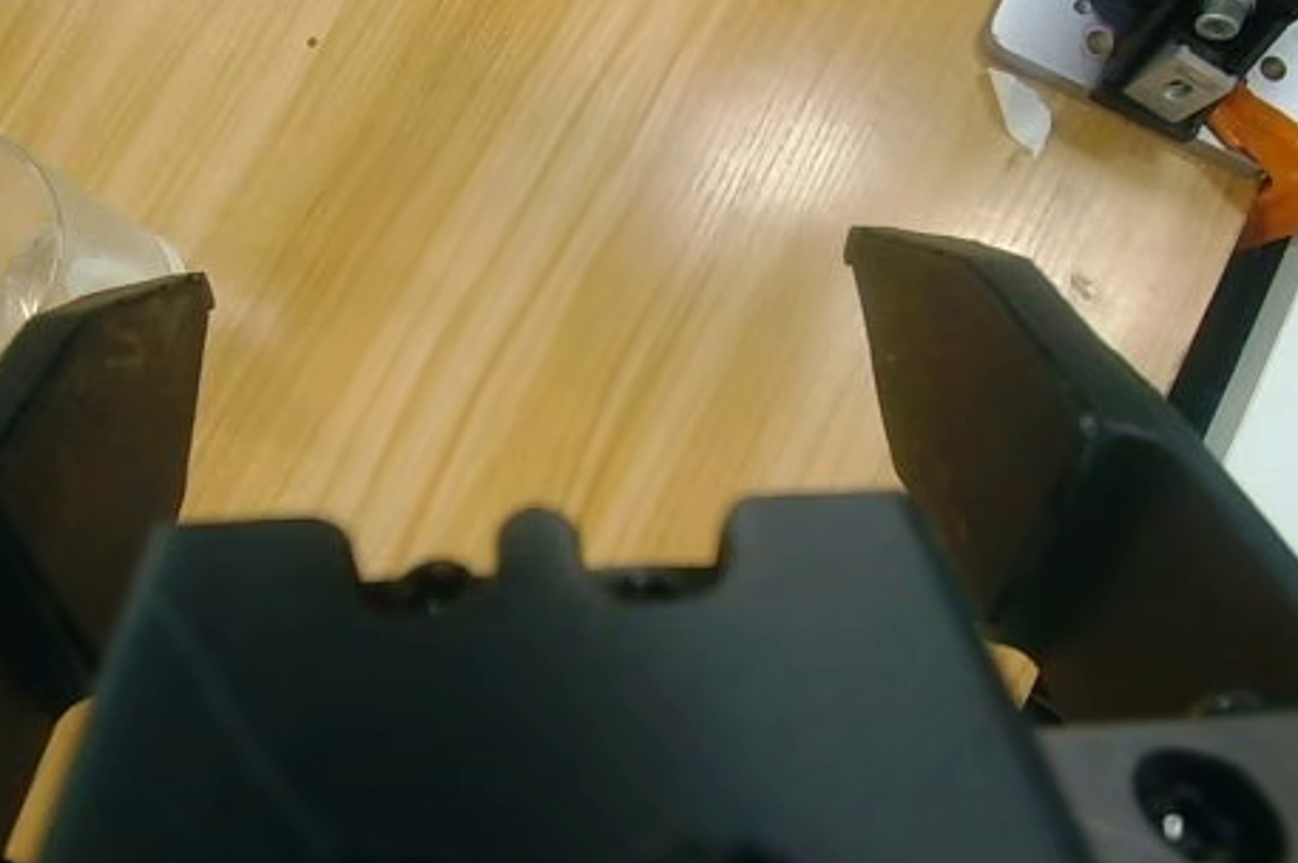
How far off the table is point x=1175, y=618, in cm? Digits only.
22.2
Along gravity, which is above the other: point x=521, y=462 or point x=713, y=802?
point x=713, y=802
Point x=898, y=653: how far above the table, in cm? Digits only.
24.6
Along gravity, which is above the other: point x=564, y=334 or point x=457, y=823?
point x=457, y=823
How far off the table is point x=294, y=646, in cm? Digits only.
24.6
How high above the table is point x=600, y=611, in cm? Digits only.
24.4
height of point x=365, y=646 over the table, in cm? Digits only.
24.6
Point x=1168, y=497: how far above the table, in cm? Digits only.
22.3
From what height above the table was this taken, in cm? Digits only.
29.8
